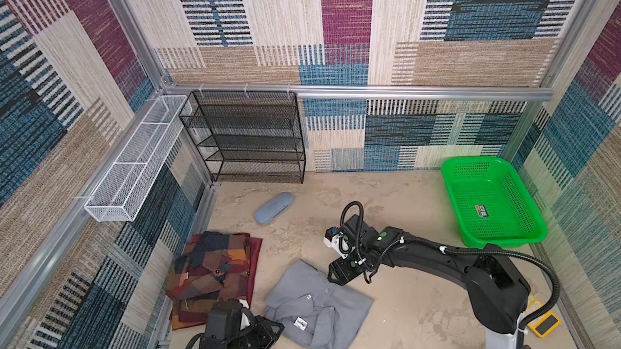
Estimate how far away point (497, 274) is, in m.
0.553
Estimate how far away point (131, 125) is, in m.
0.813
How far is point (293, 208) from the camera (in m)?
1.131
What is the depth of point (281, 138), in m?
1.136
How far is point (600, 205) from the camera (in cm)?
79.2
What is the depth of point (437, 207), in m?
1.130
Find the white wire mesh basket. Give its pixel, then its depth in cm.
(124, 187), 73.0 cm
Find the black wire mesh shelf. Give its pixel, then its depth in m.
(241, 136), 1.131 m
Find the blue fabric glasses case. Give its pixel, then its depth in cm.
(281, 202), 111.3 cm
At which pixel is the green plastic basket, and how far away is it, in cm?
(491, 207), 111.7 cm
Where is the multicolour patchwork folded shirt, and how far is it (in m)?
(188, 268), 0.919 m
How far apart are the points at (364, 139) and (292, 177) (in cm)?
31.9
